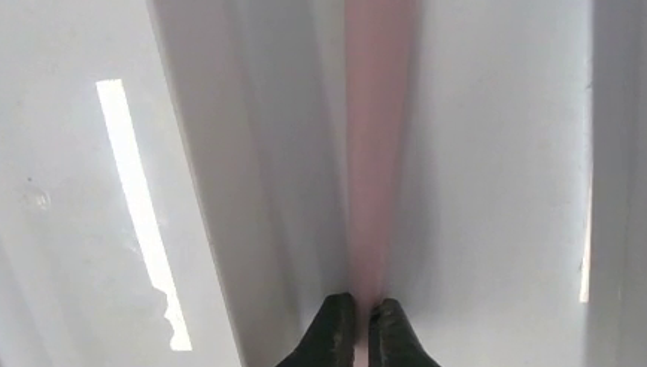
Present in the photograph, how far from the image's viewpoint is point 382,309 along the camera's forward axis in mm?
128

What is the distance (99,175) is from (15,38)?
0.031 metres

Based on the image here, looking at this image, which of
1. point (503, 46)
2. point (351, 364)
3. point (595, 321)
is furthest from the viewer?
point (595, 321)

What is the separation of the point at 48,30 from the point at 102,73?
0.013 m

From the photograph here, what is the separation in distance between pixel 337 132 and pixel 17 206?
2.99 inches

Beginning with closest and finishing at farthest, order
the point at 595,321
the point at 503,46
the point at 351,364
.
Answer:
1. the point at 351,364
2. the point at 503,46
3. the point at 595,321

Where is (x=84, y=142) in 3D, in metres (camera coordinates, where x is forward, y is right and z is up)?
(0.142, -0.050, 0.008)

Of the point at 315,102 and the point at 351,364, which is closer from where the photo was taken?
the point at 351,364

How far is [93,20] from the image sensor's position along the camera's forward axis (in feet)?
0.430

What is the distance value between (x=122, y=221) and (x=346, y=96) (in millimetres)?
60

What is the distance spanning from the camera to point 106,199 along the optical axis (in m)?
0.146

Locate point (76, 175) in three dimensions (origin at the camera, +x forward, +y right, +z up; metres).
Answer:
(0.145, -0.053, 0.002)

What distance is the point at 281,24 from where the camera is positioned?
12.5 centimetres

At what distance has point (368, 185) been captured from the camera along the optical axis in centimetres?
13.3

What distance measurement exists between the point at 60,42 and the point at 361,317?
8.2cm

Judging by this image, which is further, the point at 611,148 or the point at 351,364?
the point at 611,148

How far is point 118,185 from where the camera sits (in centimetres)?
14.5

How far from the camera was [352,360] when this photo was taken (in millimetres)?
99

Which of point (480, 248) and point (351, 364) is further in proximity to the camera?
point (480, 248)

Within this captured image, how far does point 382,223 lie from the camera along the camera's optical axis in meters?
0.137

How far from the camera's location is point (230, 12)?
12.6 centimetres

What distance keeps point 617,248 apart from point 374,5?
0.072 meters

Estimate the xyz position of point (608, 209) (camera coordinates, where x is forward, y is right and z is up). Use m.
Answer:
(0.130, 0.059, -0.005)
